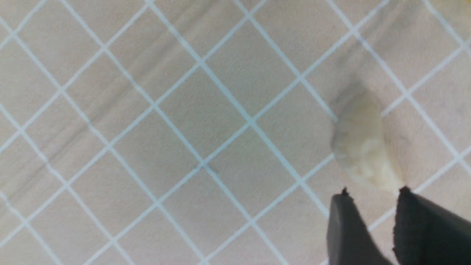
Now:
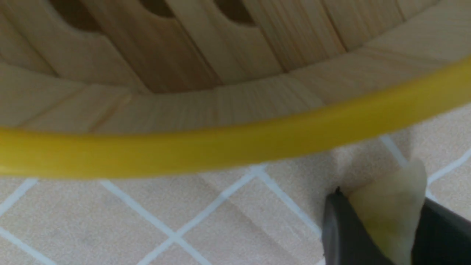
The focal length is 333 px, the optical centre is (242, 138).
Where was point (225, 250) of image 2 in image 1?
out of view
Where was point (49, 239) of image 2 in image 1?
[441, 111]
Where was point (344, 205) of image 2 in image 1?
on the gripper
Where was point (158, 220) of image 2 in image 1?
out of view
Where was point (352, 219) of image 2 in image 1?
on the gripper
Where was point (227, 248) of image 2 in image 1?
out of view
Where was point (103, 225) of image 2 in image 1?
out of view
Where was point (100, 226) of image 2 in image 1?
out of view
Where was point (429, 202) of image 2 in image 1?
on the gripper
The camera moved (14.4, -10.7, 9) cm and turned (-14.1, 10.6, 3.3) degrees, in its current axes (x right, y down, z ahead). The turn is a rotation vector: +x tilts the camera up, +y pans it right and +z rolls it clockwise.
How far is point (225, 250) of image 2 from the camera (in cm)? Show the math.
In image 1: out of view, so can't triangulate
Estimated depth ≈ 12.4 cm
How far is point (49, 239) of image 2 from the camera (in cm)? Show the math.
In image 1: (441, 111)
Lens distortion: small
Without the rotation = (441, 111) rotated by (14.1, -10.6, -3.3) degrees = (369, 22)
Disparity in x = 369 − 49 = 320 px
Pixels from centre = 369 − 242 = 127 px
Depth = (focal length × move right − pixels from centre × move ahead) / disparity = (333 × 14.4 − 127 × 9) / 320 = (4795.2 − 1143) / 320 = 3652.2 / 320 = 11.4 cm
